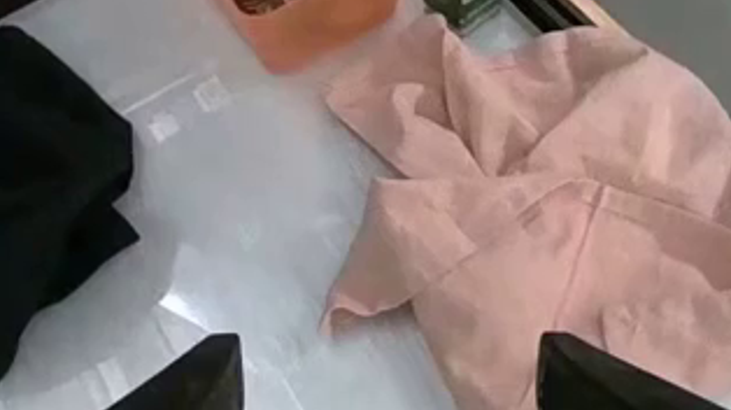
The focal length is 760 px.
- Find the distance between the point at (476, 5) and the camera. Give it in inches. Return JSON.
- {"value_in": 20.6}
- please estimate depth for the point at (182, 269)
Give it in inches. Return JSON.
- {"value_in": 18.8}
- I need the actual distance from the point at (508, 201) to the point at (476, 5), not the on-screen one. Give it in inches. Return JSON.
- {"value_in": 6.7}
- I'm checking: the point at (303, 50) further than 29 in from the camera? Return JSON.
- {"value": false}
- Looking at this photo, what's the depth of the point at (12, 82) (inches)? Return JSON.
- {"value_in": 19.4}
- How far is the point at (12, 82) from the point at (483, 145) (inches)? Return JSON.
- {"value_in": 12.2}
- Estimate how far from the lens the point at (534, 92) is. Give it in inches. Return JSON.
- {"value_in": 19.8}
